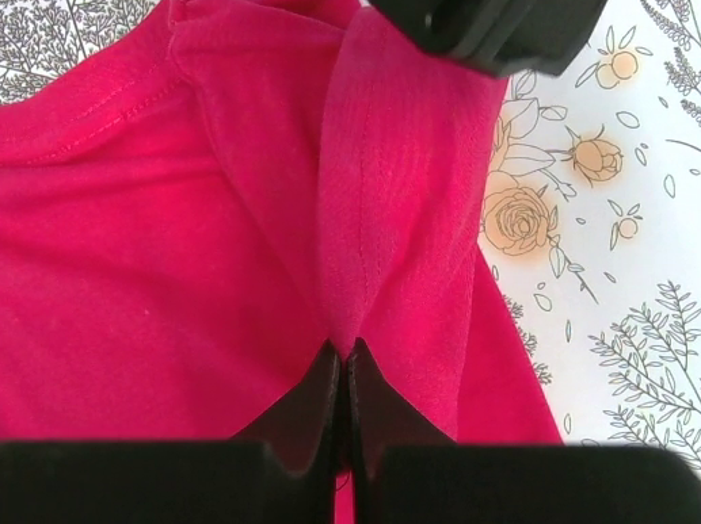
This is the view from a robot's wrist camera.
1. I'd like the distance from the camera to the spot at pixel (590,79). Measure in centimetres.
20.9 cm
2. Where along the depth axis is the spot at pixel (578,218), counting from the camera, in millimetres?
208 mm
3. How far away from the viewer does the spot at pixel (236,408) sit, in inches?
7.9 in
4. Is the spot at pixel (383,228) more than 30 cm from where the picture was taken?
nope
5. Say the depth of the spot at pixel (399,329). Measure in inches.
6.3 in
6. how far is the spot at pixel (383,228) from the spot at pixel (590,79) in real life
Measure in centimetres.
11.6 cm
